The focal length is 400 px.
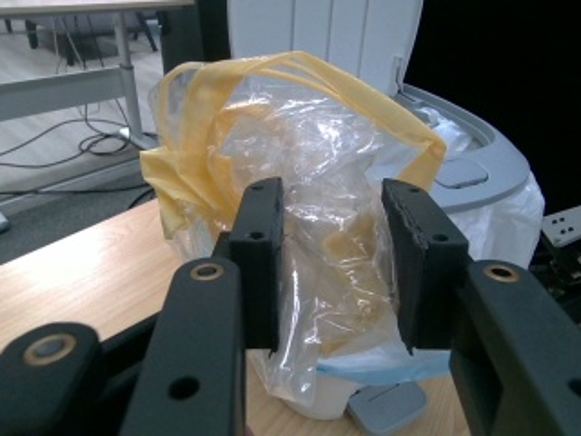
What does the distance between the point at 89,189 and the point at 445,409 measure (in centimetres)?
170.9

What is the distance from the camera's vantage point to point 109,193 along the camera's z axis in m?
1.71

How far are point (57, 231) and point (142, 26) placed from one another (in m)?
2.65

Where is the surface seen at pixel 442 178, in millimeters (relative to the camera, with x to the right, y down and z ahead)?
(85, -22, 218)

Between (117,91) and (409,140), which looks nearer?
(409,140)

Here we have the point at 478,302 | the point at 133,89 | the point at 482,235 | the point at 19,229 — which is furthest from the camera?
the point at 133,89

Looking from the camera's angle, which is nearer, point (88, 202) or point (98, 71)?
point (88, 202)

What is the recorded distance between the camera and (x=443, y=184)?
21.5 centimetres

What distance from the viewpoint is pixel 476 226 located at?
8.49 inches

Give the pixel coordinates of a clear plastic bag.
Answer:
(304,171)

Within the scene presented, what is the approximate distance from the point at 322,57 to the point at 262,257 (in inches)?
10.48

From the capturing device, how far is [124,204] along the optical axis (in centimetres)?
165.7

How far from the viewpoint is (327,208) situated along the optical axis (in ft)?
0.41

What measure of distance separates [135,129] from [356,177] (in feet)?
7.05

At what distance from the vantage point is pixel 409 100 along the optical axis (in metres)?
0.34

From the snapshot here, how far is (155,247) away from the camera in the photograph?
1.711 feet

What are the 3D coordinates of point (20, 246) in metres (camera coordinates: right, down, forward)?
(-0.933, 0.097, 1.397)

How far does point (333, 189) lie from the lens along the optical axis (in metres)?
0.13
